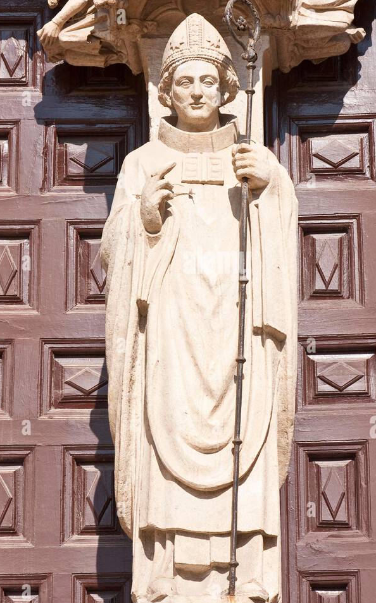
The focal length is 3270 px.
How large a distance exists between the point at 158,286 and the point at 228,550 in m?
1.34

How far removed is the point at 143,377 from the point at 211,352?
13.3 inches

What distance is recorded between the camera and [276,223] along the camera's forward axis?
14.4 metres

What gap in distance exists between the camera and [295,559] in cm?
1544

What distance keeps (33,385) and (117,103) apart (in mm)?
1652

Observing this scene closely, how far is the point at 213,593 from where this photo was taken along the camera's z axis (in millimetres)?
13378

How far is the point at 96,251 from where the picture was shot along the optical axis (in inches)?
647

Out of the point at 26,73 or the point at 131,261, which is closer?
the point at 131,261

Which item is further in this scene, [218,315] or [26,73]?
[26,73]

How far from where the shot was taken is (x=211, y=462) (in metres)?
13.6

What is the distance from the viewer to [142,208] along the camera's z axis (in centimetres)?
1435

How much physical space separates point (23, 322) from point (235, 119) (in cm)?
171

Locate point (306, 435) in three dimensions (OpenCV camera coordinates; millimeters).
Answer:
(573, 649, 15778)

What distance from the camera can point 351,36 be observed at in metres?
16.4

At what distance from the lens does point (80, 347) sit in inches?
633

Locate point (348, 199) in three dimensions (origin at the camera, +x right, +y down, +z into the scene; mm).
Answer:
(806, -513, 16414)

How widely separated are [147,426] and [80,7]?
304 centimetres

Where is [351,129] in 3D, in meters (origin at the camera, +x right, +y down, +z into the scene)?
(0.83, -0.88, 16.68)

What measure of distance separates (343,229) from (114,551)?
6.93 ft

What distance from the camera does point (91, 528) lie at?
51.2 feet
